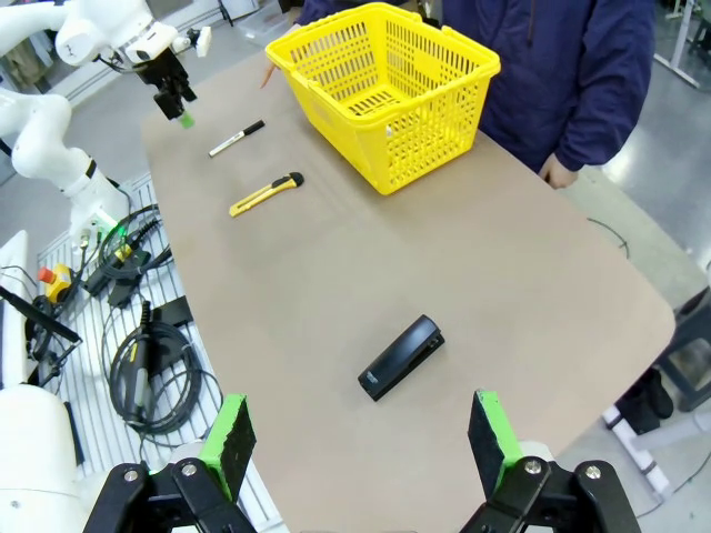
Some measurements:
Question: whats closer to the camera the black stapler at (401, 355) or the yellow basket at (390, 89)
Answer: the black stapler

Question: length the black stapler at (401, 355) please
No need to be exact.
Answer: 113 mm

